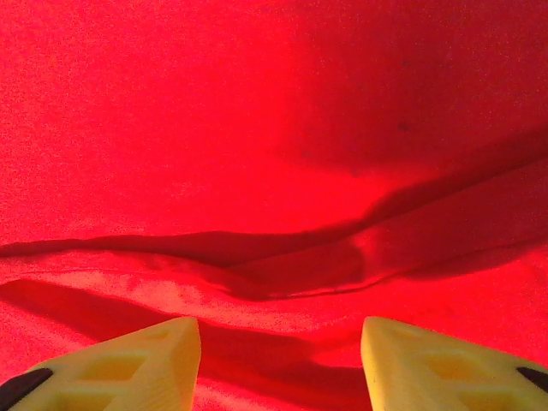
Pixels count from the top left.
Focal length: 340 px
Give me the depth of pixel (339,381).
[a] 5.7 inches
[b] 3.7 inches
[a] 5.7 inches

Depth-wise, which is further back, pixel (337,234) or pixel (449,95)?
[a] pixel (337,234)
[b] pixel (449,95)
[a] pixel (337,234)

Pixel (230,268) — depth?
[a] 6.3 inches
[b] 11.9 inches
[a] 6.3 inches

Pixel (168,42) is how far from the camera?
[a] 6.3 inches
[b] 9.6 inches
[c] 22.3 inches
[d] 14.6 inches
[a] 6.3 inches

How far is pixel (458,86) from me, looking through this camera?
[a] 2.1 inches
[b] 4.6 inches
[b] 4.6 inches

Could you estimate how far pixel (417,174) is from the camera?
[a] 8.6 inches
[b] 4.9 inches
[b] 4.9 inches

Between pixel (449,95) and pixel (339,381), how far is it?
[a] 4.9 inches
[b] 0.5 inches
[c] 2.3 inches
[d] 1.1 inches
[a] 4.9 inches

